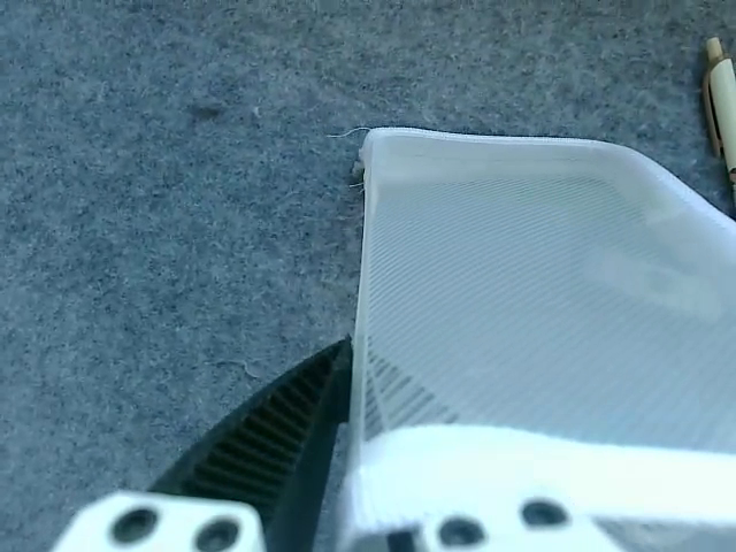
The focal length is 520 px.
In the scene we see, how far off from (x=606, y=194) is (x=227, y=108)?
0.648ft

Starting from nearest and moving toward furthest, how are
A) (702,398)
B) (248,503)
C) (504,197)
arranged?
(248,503) < (702,398) < (504,197)

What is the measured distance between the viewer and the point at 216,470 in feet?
0.285

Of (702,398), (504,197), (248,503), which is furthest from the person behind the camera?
(504,197)

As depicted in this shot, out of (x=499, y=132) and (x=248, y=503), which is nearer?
(x=248, y=503)

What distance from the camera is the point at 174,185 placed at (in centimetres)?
27.4

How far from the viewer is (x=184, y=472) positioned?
8.5 cm

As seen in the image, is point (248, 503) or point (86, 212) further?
point (86, 212)

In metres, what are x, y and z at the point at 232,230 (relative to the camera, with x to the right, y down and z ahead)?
(-0.071, -0.024, 0.269)

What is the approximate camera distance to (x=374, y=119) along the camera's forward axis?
10.69 inches

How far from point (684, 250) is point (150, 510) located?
0.778 ft

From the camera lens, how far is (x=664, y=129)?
0.262m

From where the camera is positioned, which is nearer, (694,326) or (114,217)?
(694,326)

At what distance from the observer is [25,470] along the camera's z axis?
0.849 ft

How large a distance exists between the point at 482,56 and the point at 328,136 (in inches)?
3.57

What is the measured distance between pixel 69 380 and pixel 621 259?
0.891 feet

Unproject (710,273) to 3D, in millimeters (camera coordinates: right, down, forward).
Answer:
(148, -2, 226)

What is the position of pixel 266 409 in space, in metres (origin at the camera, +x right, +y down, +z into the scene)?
(-0.021, 0.027, 0.106)

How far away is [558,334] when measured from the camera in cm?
20.5

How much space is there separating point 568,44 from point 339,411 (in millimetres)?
242

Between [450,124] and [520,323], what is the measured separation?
11.7 cm

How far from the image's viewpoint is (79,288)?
0.885ft

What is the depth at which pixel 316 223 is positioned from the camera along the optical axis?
0.266 m
